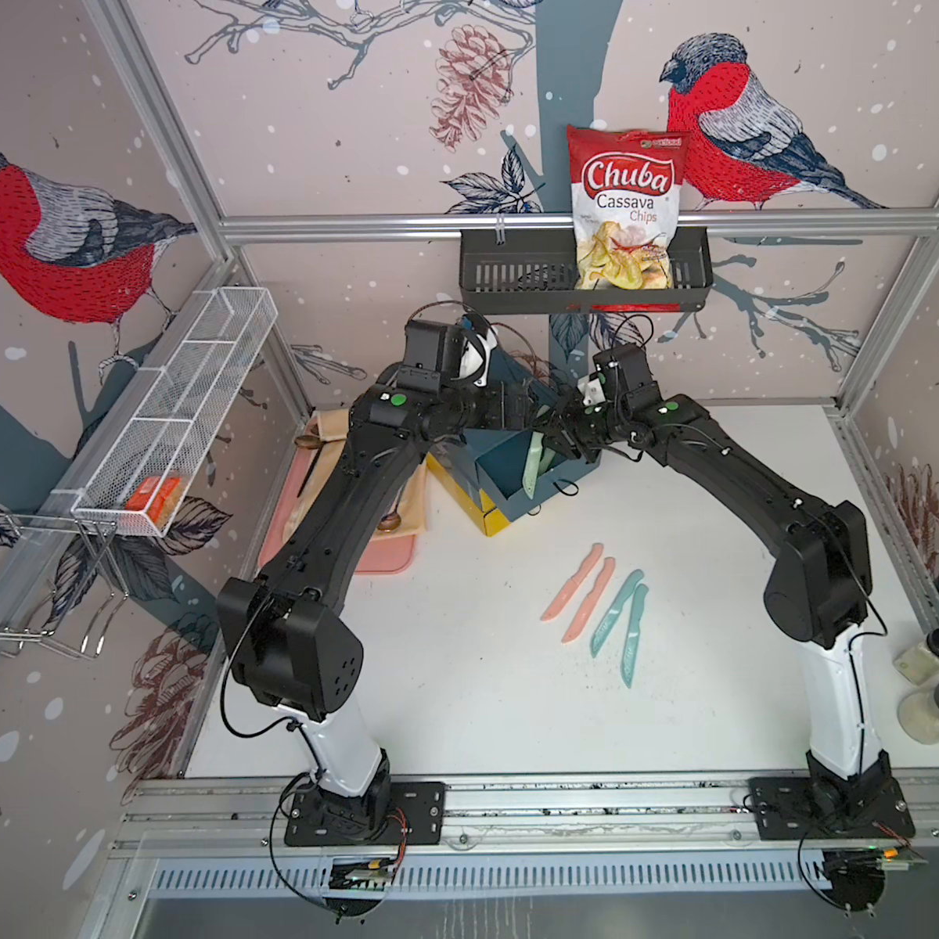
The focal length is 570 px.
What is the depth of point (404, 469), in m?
0.562
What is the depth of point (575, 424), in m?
0.802
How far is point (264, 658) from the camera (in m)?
0.484
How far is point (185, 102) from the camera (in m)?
0.812
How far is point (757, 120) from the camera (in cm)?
86.4
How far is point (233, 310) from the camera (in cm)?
94.3
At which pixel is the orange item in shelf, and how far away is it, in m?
(161, 506), 0.668 m
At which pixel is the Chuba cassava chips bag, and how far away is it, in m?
(626, 184), 0.833 m
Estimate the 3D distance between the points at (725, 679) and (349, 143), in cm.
100.3
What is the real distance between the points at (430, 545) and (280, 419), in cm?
46.0
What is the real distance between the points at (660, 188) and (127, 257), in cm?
75.8
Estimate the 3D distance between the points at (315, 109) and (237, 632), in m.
0.759
